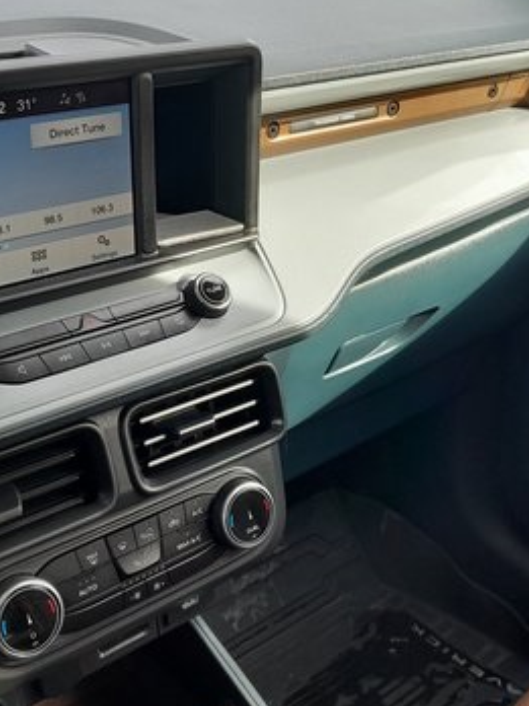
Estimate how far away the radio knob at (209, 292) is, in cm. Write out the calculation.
Edges: (182, 294), (231, 294)
Actual span ≈ 3.1 cm
Span in the image = 231 − 182 = 49 px
Focal length ≈ 1010 px
Distance from the camera = focal length × actual span ÷ span in the image = 1010 × 3.1 ÷ 49 = 63.9 cm
